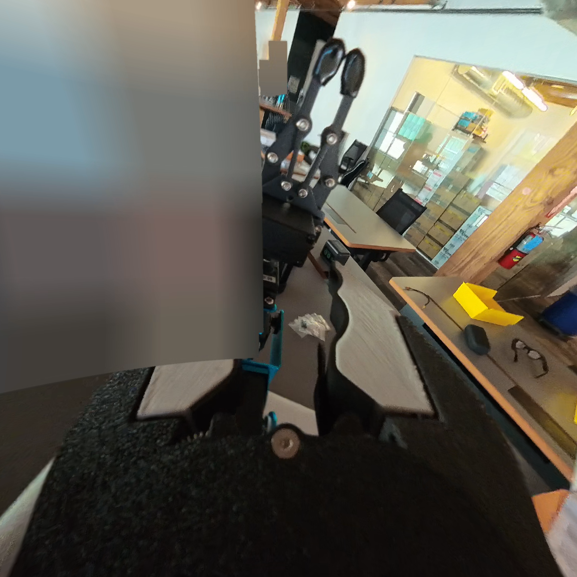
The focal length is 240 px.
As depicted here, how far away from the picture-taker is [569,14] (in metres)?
1.76

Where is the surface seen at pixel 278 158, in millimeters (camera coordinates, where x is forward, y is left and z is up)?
(135, 6, 73)

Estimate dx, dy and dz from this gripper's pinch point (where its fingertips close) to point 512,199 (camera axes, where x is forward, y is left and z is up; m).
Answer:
(1.793, -1.801, 0.703)

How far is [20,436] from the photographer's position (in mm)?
250

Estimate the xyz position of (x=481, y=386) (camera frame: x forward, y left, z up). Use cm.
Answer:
(105.6, -84.1, -42.8)

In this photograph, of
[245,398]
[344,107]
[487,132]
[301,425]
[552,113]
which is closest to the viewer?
[344,107]

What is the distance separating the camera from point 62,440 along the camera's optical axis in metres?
0.26

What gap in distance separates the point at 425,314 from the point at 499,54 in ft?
13.85

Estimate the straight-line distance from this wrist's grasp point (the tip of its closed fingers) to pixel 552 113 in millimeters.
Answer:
4565

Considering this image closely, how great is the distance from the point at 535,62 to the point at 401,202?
252.6 cm

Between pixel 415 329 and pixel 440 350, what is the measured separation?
4.327 feet

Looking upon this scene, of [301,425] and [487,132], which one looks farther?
[487,132]

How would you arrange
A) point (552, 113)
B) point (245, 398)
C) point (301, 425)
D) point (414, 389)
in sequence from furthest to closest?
1. point (552, 113)
2. point (301, 425)
3. point (245, 398)
4. point (414, 389)

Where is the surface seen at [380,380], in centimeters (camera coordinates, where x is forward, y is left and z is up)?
(6.9, -2.6, -2.6)

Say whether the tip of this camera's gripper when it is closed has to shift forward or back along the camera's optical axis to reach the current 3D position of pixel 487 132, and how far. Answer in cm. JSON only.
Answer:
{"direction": "forward", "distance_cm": 322.2}

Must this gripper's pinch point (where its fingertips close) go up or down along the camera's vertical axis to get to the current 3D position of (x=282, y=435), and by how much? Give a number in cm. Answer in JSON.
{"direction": "down", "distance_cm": 4.8}

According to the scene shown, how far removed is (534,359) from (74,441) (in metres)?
1.78

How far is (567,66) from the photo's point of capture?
103.98 inches

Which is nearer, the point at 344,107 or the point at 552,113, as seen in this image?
the point at 344,107

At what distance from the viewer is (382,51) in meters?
4.63

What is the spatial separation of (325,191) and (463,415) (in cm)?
12.8

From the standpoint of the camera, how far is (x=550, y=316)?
11.677ft

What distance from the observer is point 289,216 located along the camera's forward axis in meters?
0.13

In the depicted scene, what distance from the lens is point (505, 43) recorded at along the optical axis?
3082mm

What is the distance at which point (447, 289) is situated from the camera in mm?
1521

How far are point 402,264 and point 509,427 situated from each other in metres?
2.94
